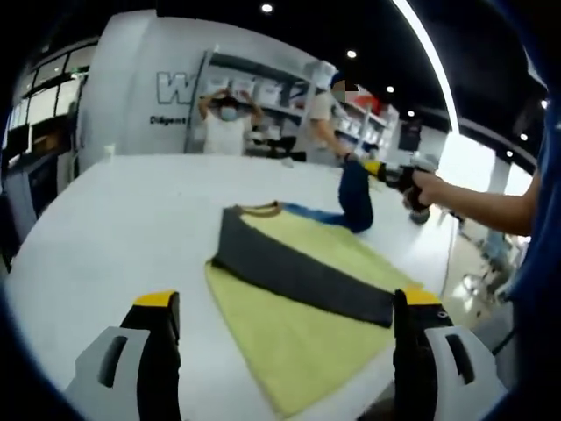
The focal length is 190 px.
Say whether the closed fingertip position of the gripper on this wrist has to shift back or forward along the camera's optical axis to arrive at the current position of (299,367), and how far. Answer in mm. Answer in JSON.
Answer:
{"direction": "forward", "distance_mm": 28}

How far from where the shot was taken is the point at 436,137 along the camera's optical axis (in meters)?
3.692

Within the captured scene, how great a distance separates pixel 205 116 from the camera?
1.482m

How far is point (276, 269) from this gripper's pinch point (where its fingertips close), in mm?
181

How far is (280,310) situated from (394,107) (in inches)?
222.27

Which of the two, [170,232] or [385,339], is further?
[170,232]

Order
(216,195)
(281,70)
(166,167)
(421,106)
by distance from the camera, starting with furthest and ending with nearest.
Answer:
(421,106) > (281,70) > (166,167) > (216,195)

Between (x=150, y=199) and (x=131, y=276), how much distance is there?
0.281 meters

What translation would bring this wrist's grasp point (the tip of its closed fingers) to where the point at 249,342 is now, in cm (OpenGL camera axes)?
(-3.8, -10.1, -4.8)

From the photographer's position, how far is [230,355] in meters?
0.152

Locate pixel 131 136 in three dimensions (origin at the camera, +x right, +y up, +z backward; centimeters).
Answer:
(-205.4, 99.5, -172.4)

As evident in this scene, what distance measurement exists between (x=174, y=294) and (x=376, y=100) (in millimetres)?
5346

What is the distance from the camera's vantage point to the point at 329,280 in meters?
0.303

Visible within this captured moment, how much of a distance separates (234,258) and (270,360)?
0.577 feet

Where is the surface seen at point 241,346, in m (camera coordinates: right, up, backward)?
(-0.049, -0.153, -0.165)

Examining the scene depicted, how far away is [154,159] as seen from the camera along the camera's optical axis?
75.6cm

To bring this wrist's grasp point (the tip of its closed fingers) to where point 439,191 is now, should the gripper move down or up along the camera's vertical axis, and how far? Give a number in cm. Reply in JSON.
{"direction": "up", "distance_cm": 8.8}

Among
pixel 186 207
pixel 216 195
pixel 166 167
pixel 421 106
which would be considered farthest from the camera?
pixel 421 106

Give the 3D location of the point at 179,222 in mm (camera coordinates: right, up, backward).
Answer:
(-227, -25, -356)

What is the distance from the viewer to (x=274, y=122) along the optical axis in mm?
2837

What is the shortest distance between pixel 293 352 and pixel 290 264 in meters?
0.165

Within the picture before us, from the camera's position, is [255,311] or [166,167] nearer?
[255,311]

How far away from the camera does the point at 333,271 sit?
327mm

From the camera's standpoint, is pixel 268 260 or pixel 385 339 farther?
pixel 268 260

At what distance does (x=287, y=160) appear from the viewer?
1.167m

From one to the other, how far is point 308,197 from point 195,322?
578mm

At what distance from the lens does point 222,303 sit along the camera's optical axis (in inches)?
8.44
